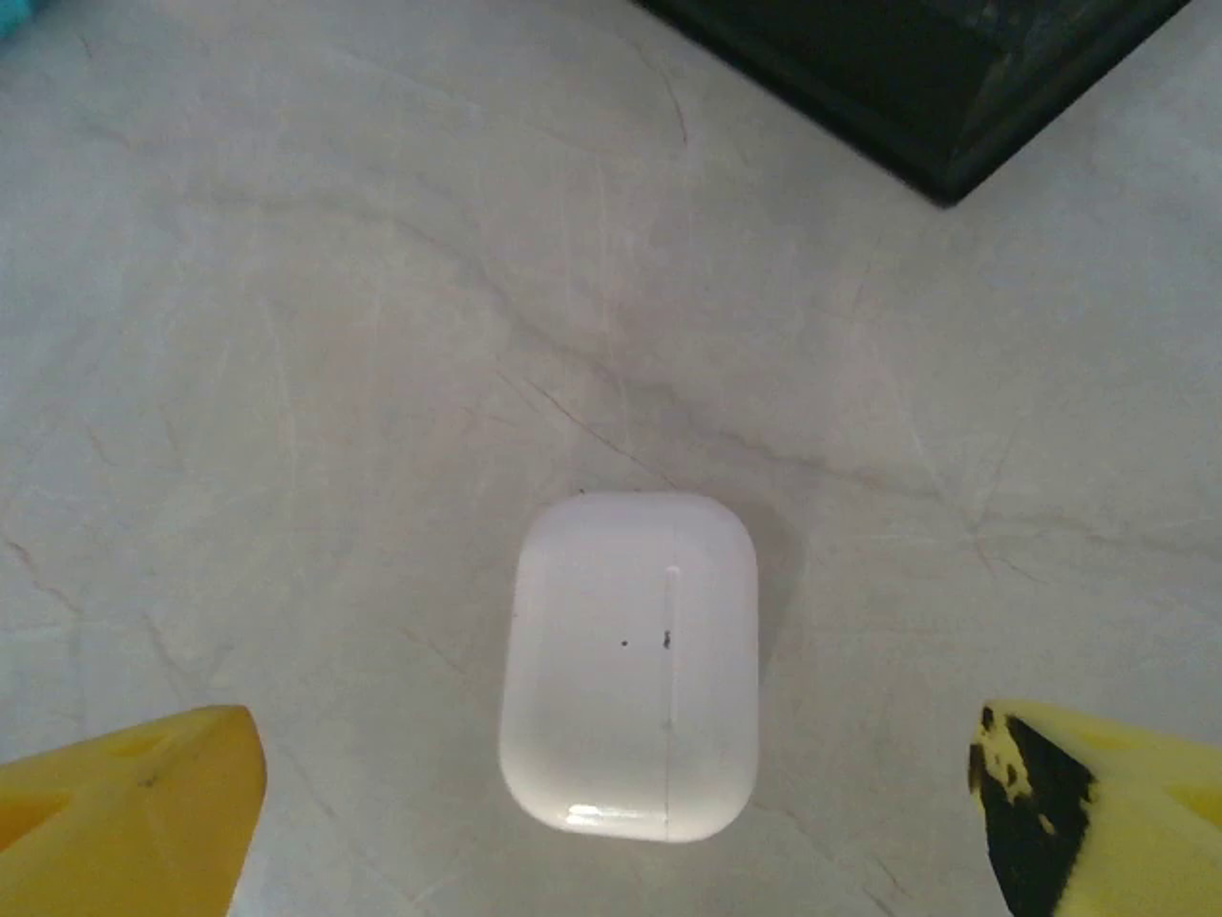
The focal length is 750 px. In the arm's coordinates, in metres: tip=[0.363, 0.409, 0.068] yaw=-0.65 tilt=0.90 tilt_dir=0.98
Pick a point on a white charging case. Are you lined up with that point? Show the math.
White charging case: at (631, 663)
Spot straight below the gripper: (627, 760)
Error right in the picture: about 0.001 m
Error up in the picture: about 0.016 m
Picture right, in the arm's axes = (cos(yaw), sin(yaw)) = (cos(-0.65), sin(-0.65)) = (0.796, -0.605)
Picture up, in the arm's axes = (-sin(yaw), cos(yaw)) = (0.605, 0.796)
Move = error right * picture right + error up * picture up = 0.001 * (0.796, -0.605) + 0.016 * (0.605, 0.796) = (0.010, 0.012) m
Target = tip + move = (0.363, 0.409) + (0.010, 0.012) = (0.373, 0.421) m
Distance to move = sqrt(0.010^2 + 0.012^2) = 0.016 m
Lined up (within 0.02 m)? 0.016 < 0.02, so yes
